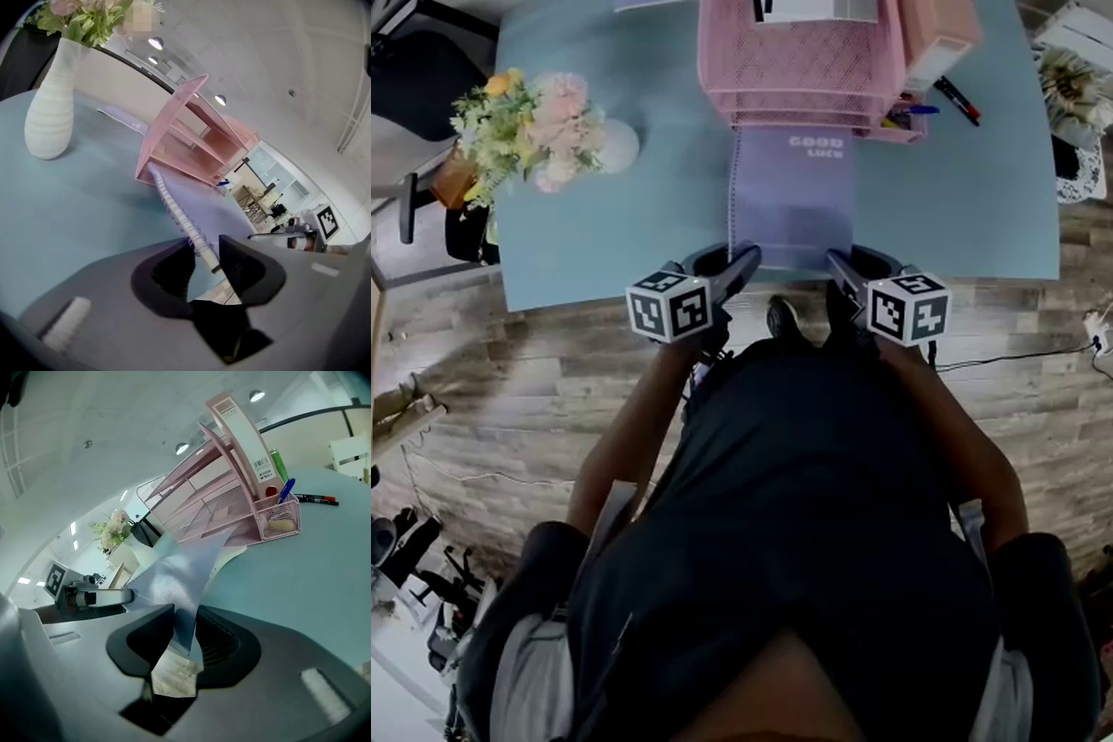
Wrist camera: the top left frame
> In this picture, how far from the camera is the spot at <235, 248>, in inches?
That's 2.8in.
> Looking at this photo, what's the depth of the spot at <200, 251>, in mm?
82mm.
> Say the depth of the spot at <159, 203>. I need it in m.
I'd say 0.265m.
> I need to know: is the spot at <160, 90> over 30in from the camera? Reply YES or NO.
NO.
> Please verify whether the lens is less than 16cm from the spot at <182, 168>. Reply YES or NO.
NO.
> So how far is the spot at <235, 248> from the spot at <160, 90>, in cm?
Somewhere around 76.0cm.
